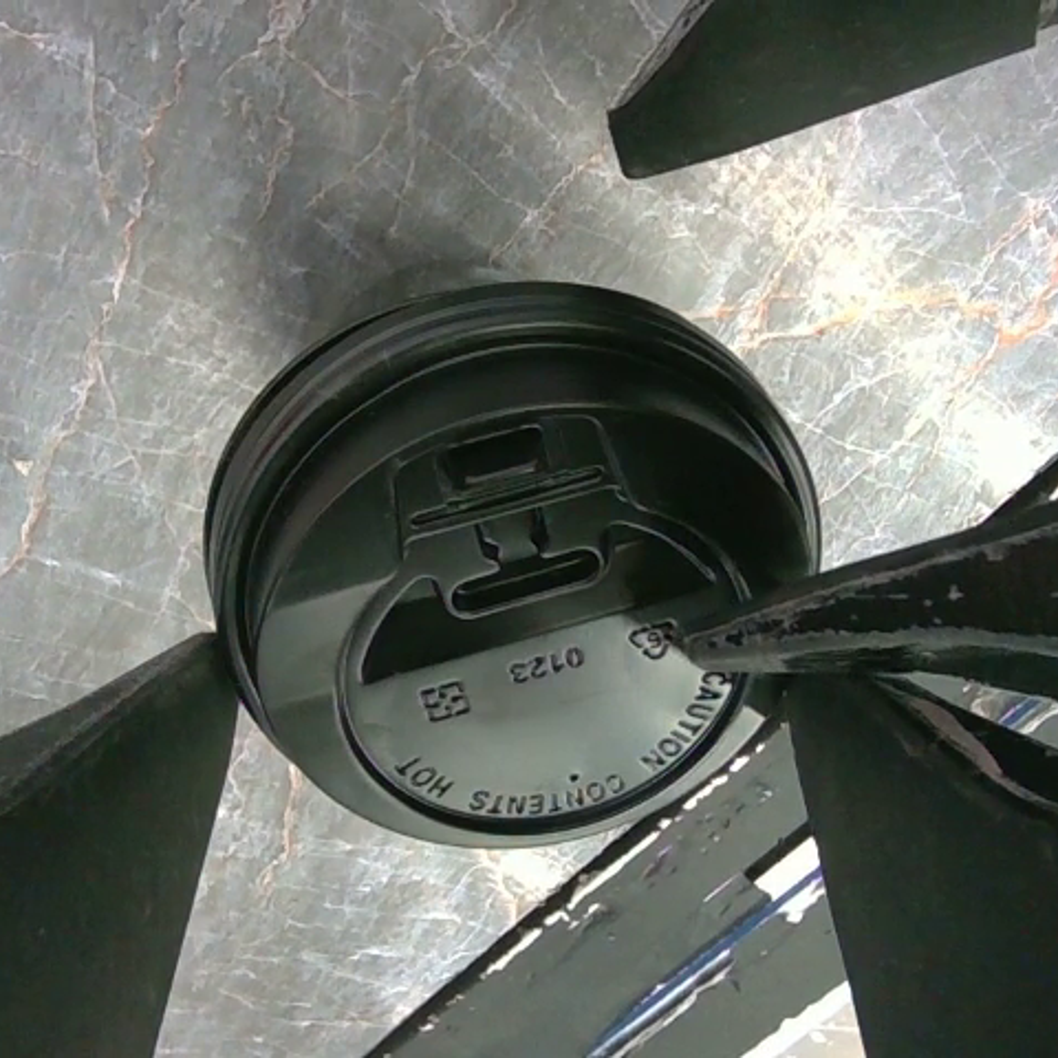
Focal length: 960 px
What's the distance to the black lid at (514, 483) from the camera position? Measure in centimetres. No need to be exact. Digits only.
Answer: 12
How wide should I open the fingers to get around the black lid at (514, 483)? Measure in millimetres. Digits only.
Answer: 82
